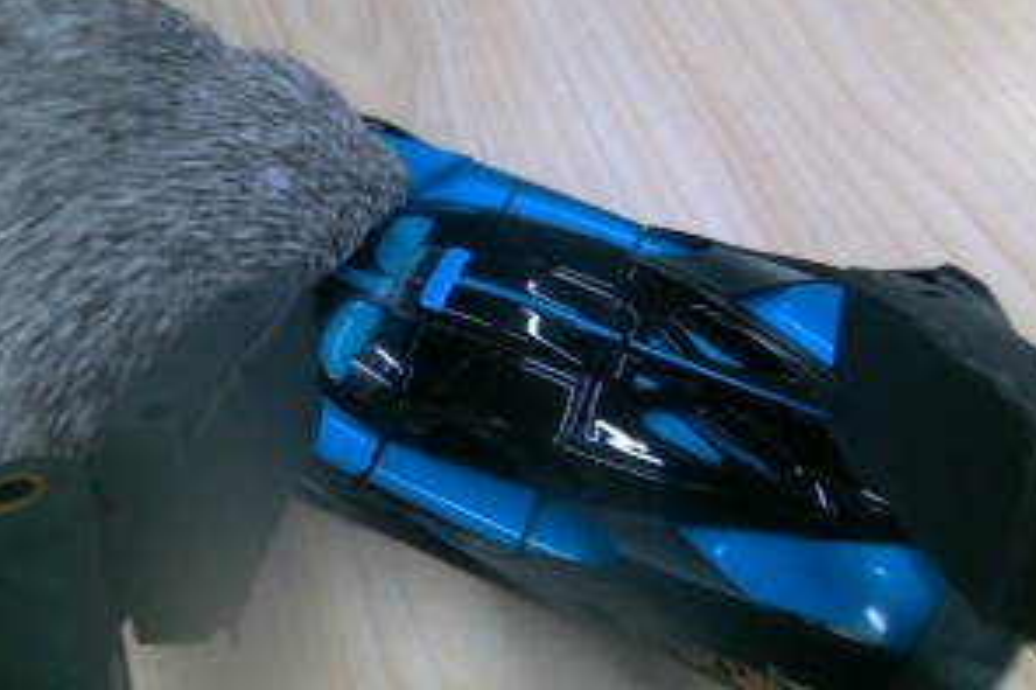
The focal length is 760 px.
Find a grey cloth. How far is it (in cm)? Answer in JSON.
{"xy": [138, 162], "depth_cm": 11.6}
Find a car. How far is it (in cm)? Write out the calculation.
Pixel: (579, 355)
Opposite edges: (579, 613), (698, 236)
Size in the image = sqrt((698 - 579)^2 + (613 - 236)^2) = 395 px
Actual size ≈ 6.3 cm
Distance = focal length * actual size / size in the image = 760 * 6.3 / 395 = 12.1 cm
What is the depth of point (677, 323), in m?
0.118
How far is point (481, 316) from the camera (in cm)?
11.6
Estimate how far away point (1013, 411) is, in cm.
6.5
